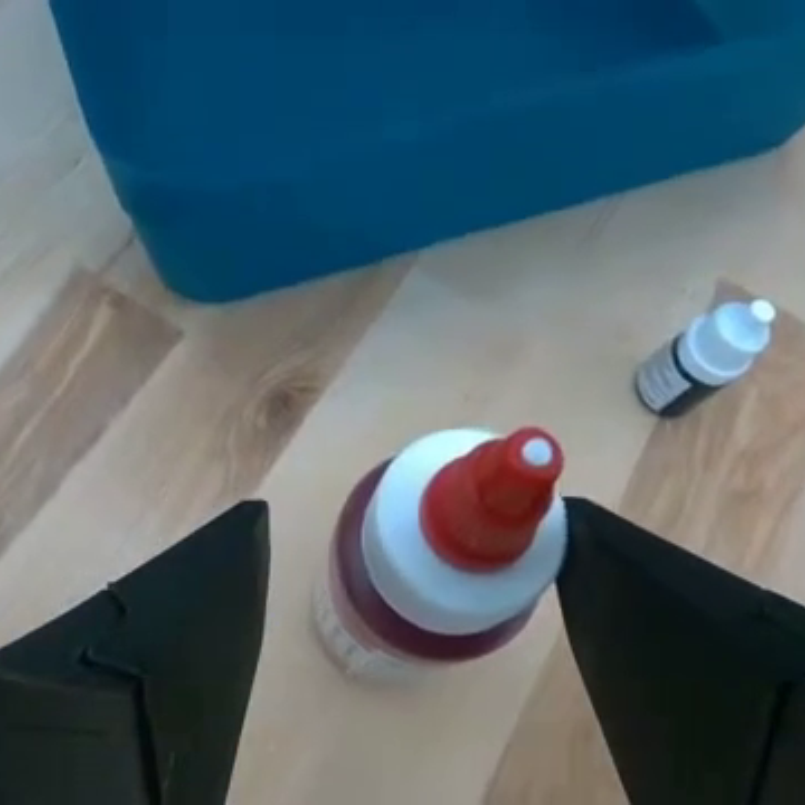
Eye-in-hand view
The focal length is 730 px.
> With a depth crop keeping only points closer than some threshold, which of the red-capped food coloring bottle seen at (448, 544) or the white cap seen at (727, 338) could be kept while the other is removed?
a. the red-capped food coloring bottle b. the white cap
a
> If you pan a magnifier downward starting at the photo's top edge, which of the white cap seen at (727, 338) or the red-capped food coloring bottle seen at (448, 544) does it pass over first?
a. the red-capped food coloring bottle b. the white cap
b
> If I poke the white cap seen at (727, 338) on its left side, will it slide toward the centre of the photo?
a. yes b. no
b
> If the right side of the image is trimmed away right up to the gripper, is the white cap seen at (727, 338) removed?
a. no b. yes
b
